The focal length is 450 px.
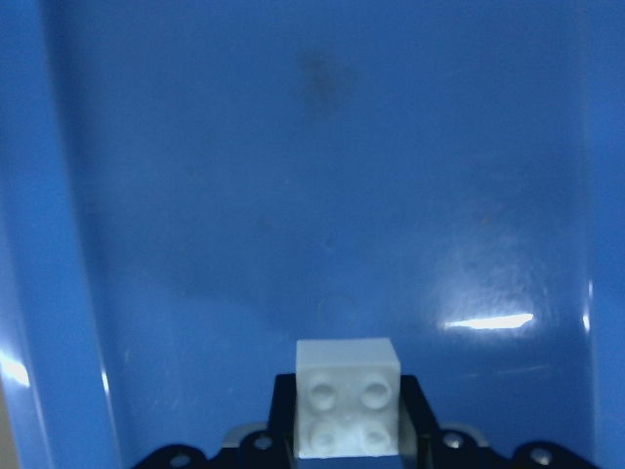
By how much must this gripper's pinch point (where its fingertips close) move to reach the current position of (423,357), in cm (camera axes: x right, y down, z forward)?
(3.6, -0.3, 4.4)

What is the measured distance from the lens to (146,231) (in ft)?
0.652

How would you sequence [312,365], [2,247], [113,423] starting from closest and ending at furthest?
[312,365]
[2,247]
[113,423]

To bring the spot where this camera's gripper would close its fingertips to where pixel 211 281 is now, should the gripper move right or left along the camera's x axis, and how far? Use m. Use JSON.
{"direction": "left", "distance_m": 0.058}

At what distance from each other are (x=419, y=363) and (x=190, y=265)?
0.111m

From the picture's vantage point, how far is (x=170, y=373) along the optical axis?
0.208 m

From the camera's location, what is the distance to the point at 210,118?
19.1 cm

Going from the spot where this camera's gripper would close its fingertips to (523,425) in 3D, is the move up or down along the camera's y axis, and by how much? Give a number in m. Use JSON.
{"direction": "down", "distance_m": 0.029}

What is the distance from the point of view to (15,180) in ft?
0.578

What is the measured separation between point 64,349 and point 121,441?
54 millimetres

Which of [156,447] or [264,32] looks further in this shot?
[156,447]

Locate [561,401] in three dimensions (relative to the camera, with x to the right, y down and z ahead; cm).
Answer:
(11.2, 7.5, 20.5)

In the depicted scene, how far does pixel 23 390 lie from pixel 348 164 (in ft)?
0.514

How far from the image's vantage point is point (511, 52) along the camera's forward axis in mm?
185

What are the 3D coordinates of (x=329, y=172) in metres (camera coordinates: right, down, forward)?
(0.006, -0.027, 0.193)

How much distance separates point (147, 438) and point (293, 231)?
12.0 centimetres

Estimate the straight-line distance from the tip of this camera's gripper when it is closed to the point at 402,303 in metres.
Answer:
0.055

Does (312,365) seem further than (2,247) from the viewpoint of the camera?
No

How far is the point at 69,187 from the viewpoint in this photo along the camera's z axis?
0.195m

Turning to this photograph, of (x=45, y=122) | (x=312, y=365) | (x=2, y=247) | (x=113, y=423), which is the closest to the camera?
(x=312, y=365)

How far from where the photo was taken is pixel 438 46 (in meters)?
0.185

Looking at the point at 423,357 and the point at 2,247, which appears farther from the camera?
the point at 423,357

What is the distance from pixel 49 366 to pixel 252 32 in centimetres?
15.9

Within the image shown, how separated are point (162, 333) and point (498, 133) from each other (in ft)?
0.559

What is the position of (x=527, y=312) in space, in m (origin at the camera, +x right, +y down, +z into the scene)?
(0.094, 0.033, 0.200)

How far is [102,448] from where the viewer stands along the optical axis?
20.5cm

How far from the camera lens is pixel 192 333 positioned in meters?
0.205
